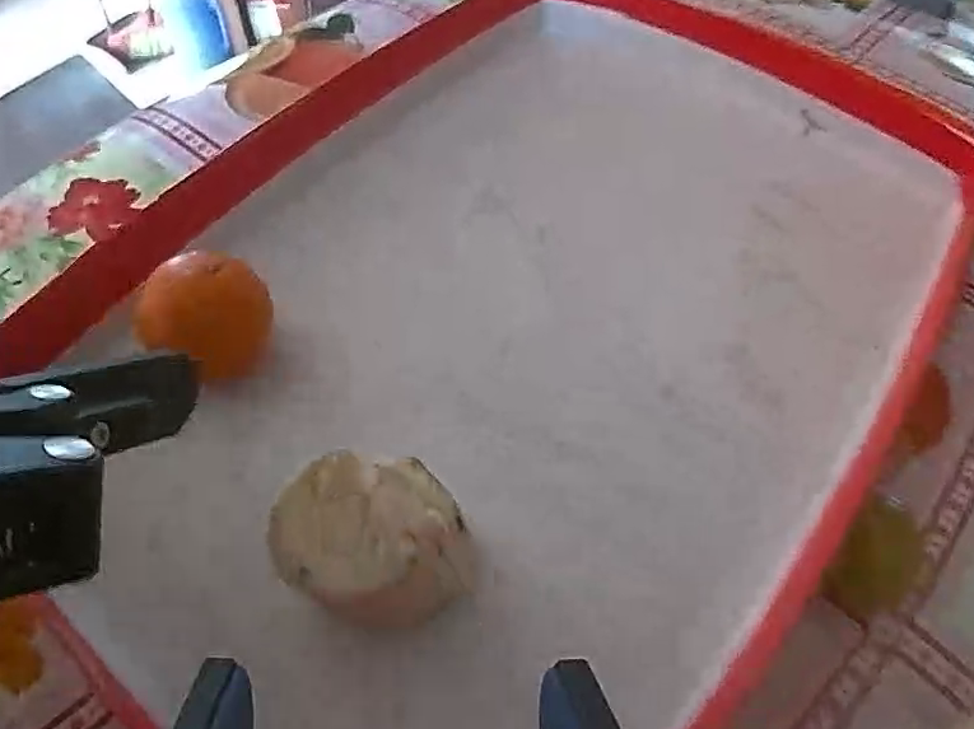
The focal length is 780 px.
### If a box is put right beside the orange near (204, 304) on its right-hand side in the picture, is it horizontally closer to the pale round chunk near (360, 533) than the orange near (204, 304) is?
Yes.

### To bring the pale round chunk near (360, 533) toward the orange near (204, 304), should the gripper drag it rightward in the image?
No.

